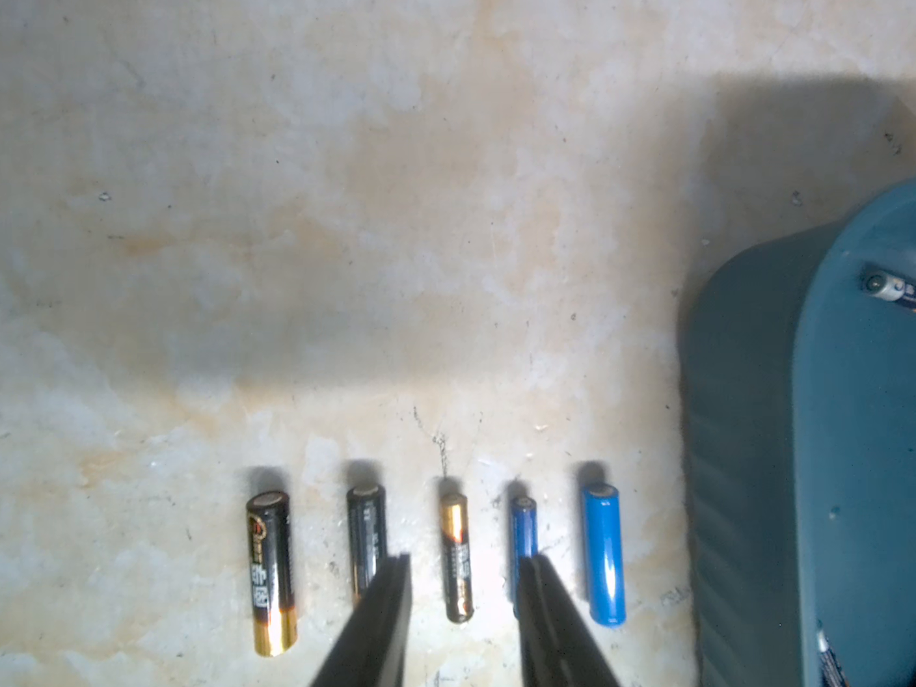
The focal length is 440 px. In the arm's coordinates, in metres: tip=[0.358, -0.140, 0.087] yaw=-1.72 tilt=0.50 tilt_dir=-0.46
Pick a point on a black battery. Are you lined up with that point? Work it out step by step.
Black battery: at (367, 499)
Where the gripper would land: (446, 471)
Error right in the image ≈ -0.028 m
Error up in the image ≈ -0.004 m
Image right, in the arm's axes = (cos(yaw), sin(yaw)) = (cos(-1.72), sin(-1.72)) = (-0.149, -0.989)
Image up, in the arm's axes = (-sin(yaw), cos(yaw)) = (0.989, -0.149)
Move = error right × image right + error up × image up = -0.028 × (-0.149, -0.989) + (-0.004) × (0.989, -0.149) = (0.000, 0.028) m
Goal = tip + move = (0.358, -0.140) + (0.000, 0.028) = (0.358, -0.112) m
Distance to move = √(0.000² + 0.028²) = 0.028 m
Lined up (within 0.02 m)? 0.028 ≥ 0.02, so no
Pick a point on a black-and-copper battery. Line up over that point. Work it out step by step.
Black-and-copper battery: at (272, 504)
Where the gripper would land: (446, 471)
Error right in the image ≈ -0.060 m
Error up in the image ≈ -0.005 m
Image right, in the arm's axes = (cos(yaw), sin(yaw)) = (cos(-1.72), sin(-1.72)) = (-0.149, -0.989)
Image up, in the arm's axes = (-sin(yaw), cos(yaw)) = (0.989, -0.149)
Move = error right × image right + error up × image up = -0.060 × (-0.149, -0.989) + (-0.005) × (0.989, -0.149) = (0.004, 0.060) m
Goal = tip + move = (0.358, -0.140) + (0.004, 0.060) = (0.362, -0.080) m
Distance to move = √(0.004² + 0.060²) = 0.060 m
Lined up before moving (within 0.02 m)? 0.060 ≥ 0.02, so no
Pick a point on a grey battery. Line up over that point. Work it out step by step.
Grey battery: at (883, 285)
Where the gripper would land: (446, 471)
Error right in the image ≈ 0.181 m
Error up in the image ≈ 0.067 m
Image right, in the arm's axes = (cos(yaw), sin(yaw)) = (cos(-1.72), sin(-1.72)) = (-0.149, -0.989)
Image up, in the arm's axes = (-sin(yaw), cos(yaw)) = (0.989, -0.149)
Move = error right × image right + error up × image up = 0.181 × (-0.149, -0.989) + 0.067 × (0.989, -0.149) = (0.039, -0.189) m
Goal = tip + move = (0.358, -0.140) + (0.039, -0.189) = (0.397, -0.329) m
Distance to move = √(0.039² + (-0.189)²) = 0.193 m
Lined up before moving (within 0.02 m)? 0.193 ≥ 0.02, so no
